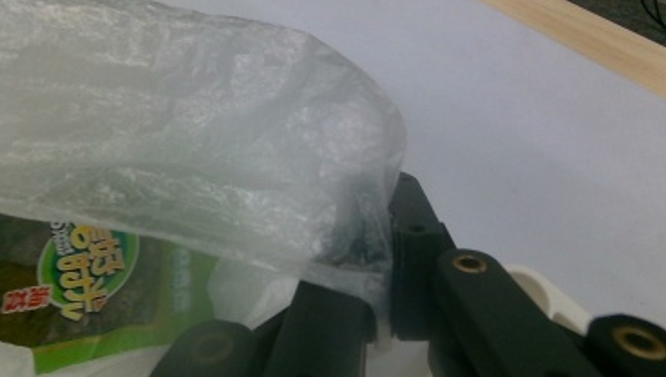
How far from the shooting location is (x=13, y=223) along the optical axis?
206 mm

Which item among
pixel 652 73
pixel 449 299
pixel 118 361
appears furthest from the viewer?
pixel 652 73

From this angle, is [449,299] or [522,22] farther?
[522,22]

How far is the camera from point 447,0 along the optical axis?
0.881 ft

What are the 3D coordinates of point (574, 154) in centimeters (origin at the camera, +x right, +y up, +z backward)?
(13.0, 1.8, -20.6)

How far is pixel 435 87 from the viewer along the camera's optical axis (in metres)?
0.237

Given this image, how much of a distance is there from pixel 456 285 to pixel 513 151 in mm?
171

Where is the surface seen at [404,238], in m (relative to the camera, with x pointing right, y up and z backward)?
(0.014, -0.010, -0.077)

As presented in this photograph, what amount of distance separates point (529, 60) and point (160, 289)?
9.56 inches

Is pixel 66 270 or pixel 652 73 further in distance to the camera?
pixel 652 73

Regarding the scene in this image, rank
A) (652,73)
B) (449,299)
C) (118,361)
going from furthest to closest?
1. (652,73)
2. (118,361)
3. (449,299)

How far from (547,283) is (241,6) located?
11.01 inches

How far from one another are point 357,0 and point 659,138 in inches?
8.08

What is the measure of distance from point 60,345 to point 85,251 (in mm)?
43

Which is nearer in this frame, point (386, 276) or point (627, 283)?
point (386, 276)

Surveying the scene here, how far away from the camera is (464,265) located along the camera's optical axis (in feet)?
0.234

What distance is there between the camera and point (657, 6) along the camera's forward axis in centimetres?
110.6

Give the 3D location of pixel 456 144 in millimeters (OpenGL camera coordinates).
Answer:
(70, 25, -218)

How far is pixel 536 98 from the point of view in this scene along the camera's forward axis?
22.4 centimetres

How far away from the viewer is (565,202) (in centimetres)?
19.6

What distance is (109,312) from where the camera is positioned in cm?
18.2

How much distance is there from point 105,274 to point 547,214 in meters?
0.217

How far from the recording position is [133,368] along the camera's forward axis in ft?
0.577
